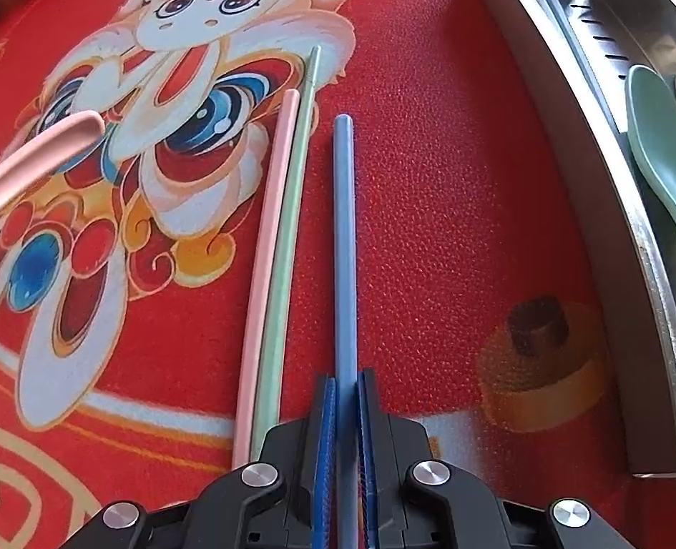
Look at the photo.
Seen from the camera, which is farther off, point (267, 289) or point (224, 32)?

point (224, 32)

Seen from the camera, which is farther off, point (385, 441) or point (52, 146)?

point (52, 146)

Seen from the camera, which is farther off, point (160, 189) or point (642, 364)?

point (160, 189)

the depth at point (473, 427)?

0.118 m

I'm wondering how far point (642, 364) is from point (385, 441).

0.072 m

